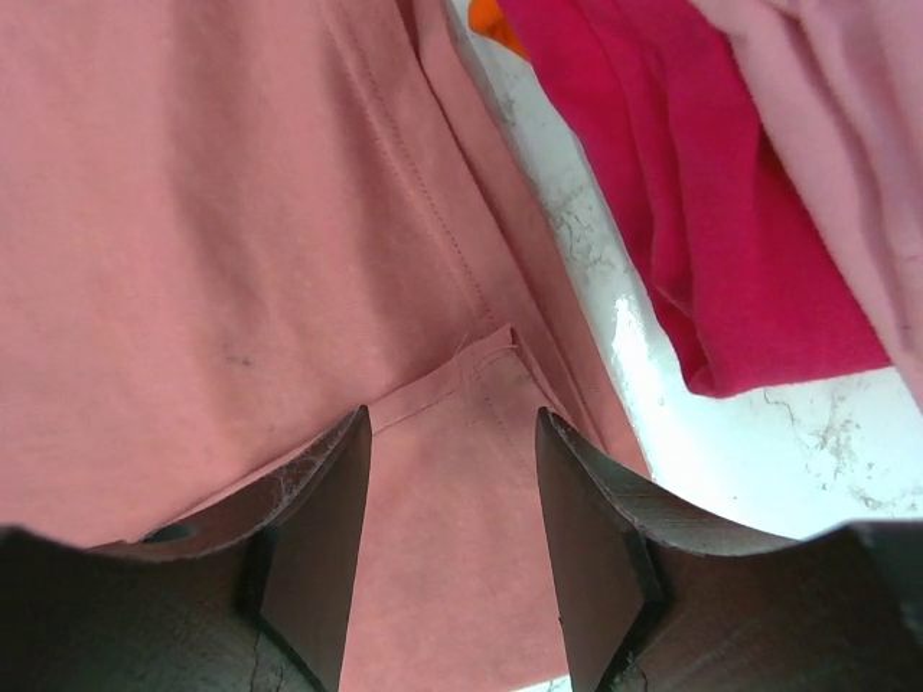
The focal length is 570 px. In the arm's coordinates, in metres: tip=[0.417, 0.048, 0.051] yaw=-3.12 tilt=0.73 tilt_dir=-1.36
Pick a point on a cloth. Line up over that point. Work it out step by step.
Cloth: pixel (754, 306)
Where the gripper would land: (469, 395)
Offset right in the picture ≈ 0.065 m
Offset up in the picture ≈ 0.034 m
Picture right, in the arm's axes = (cos(yaw), sin(yaw)) = (cos(-3.12), sin(-3.12)) = (-1.000, -0.022)
Picture up, in the arm's axes = (-sin(yaw), cos(yaw)) = (0.022, -1.000)
Move = offset right × picture right + offset up × picture up = 0.065 × (-1.000, -0.022) + 0.034 × (0.022, -1.000) = (-0.064, -0.035) m
Target = tip + move = (0.417, 0.048) + (-0.064, -0.035) = (0.353, 0.013) m
Length of the move = √((-0.064)² + (-0.035)²) = 0.073 m
Already lined up (within 0.02 m)? 0.073 ≥ 0.02, so no
